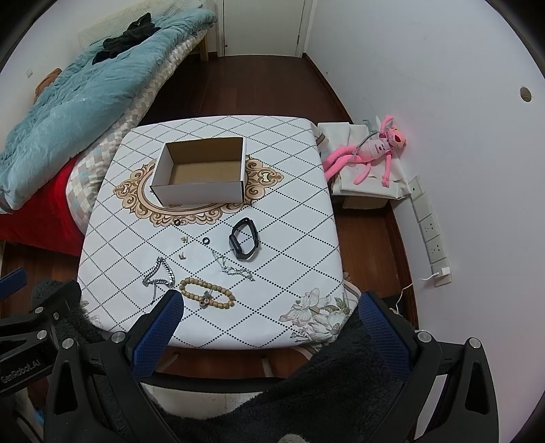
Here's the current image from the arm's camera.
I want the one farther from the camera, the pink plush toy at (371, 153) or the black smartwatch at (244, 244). the pink plush toy
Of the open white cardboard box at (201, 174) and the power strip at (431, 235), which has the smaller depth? the open white cardboard box
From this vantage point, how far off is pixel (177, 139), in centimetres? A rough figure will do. roughly 48 cm
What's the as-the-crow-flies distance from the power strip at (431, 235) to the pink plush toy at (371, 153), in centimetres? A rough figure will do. roughly 42 cm
